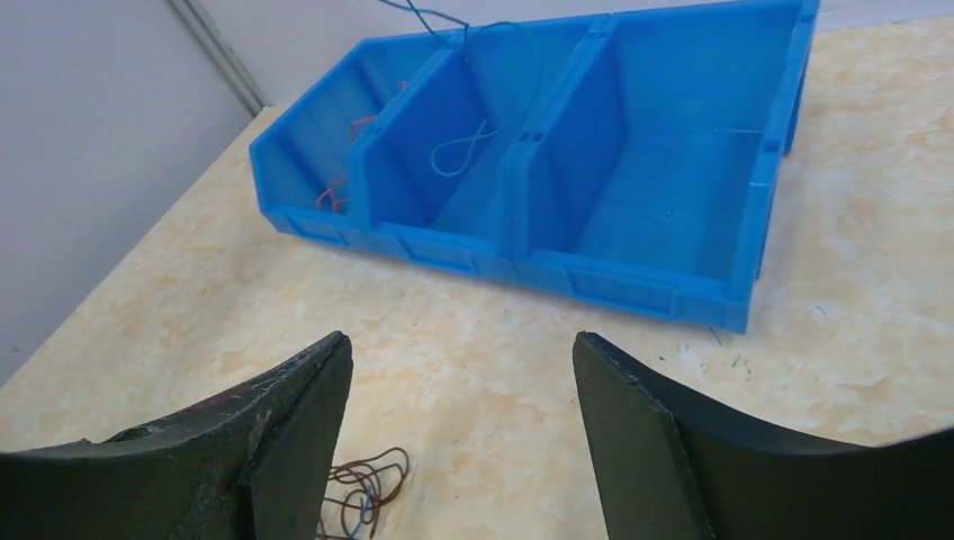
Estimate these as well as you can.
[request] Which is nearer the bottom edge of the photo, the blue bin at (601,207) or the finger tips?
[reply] the finger tips
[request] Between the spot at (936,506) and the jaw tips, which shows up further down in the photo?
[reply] the spot at (936,506)
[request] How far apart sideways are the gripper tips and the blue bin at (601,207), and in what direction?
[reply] right: 11.3 cm
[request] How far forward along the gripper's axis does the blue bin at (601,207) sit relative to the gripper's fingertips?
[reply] 23.7 cm
